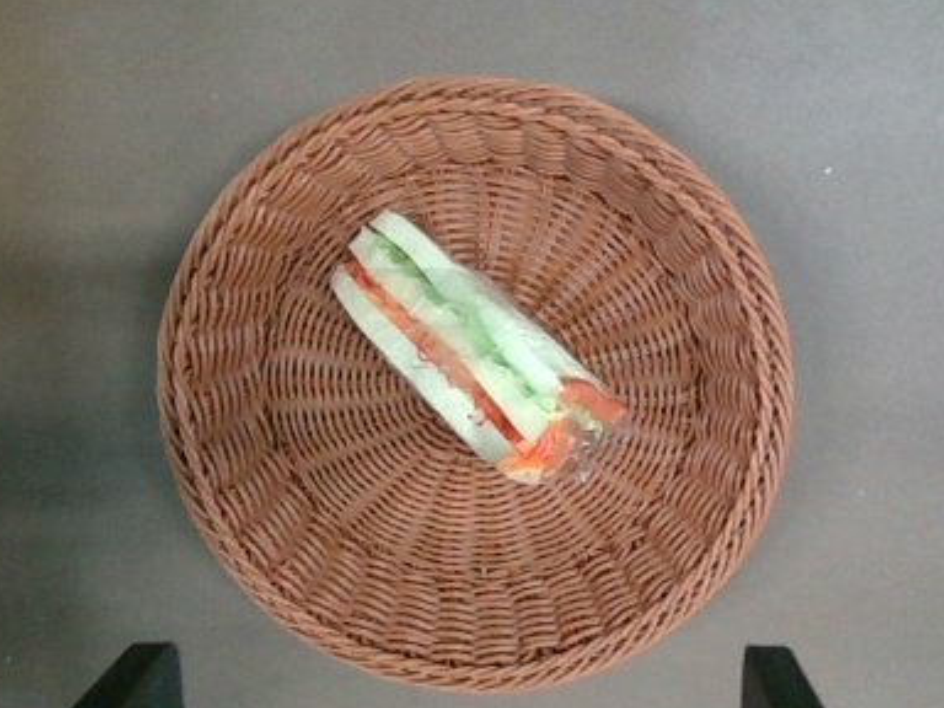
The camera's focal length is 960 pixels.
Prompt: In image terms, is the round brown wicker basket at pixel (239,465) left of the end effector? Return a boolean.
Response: true

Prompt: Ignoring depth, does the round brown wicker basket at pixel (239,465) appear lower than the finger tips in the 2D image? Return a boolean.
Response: false

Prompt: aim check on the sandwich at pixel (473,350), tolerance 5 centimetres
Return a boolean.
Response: true

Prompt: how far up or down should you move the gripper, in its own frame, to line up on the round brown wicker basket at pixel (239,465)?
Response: down by 0.053 metres

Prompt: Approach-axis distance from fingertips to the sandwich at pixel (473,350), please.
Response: roughly 0.223 metres

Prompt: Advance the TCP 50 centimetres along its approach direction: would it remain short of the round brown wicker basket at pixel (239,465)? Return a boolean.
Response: false

